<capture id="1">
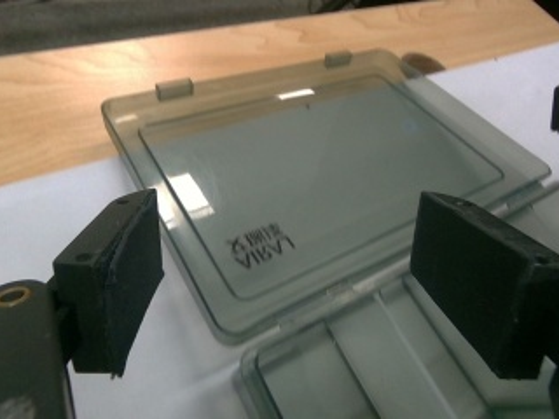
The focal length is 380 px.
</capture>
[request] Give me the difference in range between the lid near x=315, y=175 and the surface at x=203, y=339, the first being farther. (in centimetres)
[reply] 6 centimeters
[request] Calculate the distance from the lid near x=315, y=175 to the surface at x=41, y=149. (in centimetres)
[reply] 14 centimeters
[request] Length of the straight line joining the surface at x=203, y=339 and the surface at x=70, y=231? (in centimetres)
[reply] 7 centimeters
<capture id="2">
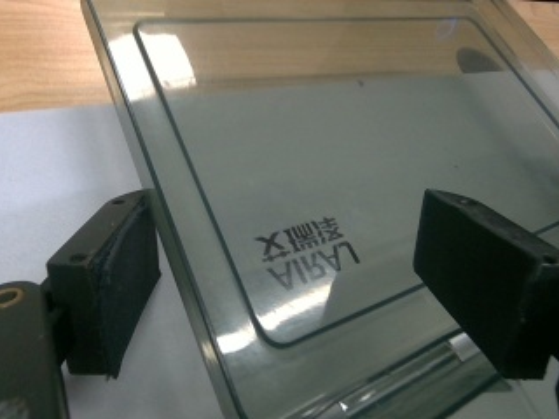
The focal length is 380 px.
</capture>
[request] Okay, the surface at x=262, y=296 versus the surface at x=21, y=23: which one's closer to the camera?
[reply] The surface at x=262, y=296
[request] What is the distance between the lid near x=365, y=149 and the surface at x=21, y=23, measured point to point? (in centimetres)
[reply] 15 centimeters
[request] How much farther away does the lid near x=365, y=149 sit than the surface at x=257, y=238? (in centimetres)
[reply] 5 centimeters
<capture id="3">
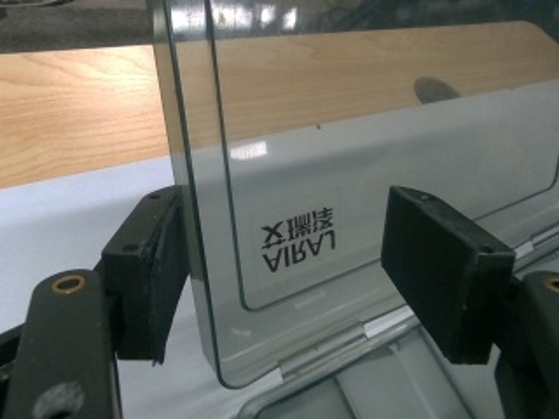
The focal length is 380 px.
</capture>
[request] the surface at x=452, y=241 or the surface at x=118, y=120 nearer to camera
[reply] The surface at x=452, y=241
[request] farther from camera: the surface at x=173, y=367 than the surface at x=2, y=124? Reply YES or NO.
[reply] NO
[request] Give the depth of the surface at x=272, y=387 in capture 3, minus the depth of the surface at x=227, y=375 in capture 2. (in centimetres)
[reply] 4 centimeters
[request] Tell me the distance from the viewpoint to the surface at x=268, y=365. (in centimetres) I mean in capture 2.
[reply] 9 centimeters
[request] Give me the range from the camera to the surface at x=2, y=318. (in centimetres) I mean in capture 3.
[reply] 12 centimeters
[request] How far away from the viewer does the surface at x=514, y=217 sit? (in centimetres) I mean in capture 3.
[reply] 18 centimeters
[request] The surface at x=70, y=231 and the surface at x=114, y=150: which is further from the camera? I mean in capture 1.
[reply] The surface at x=114, y=150
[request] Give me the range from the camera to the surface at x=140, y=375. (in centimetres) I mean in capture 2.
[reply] 9 centimeters
